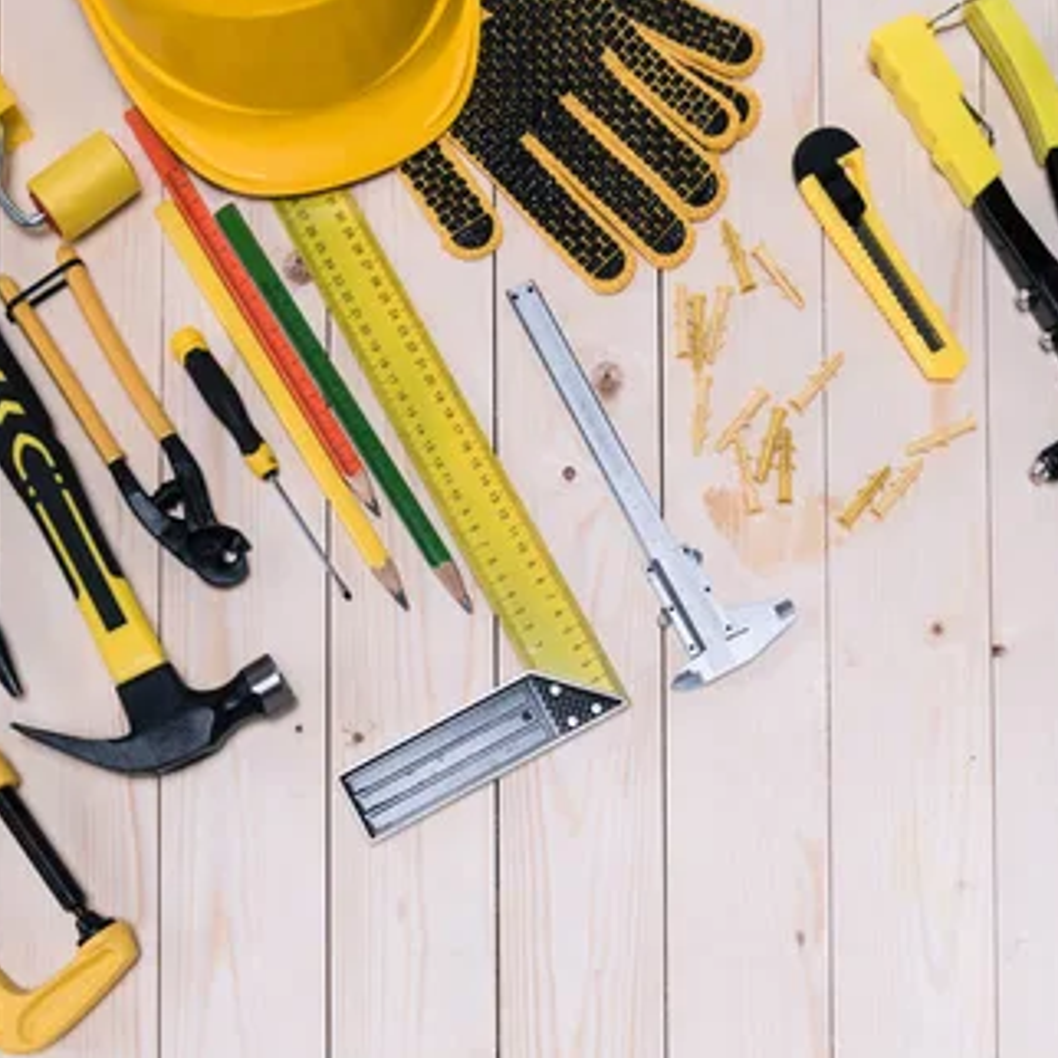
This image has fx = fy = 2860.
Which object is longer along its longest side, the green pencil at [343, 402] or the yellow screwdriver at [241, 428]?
The green pencil
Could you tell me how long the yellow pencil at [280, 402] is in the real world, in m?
0.24 meters
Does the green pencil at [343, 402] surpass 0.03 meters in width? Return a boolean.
False
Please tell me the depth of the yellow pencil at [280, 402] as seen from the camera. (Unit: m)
1.46 meters
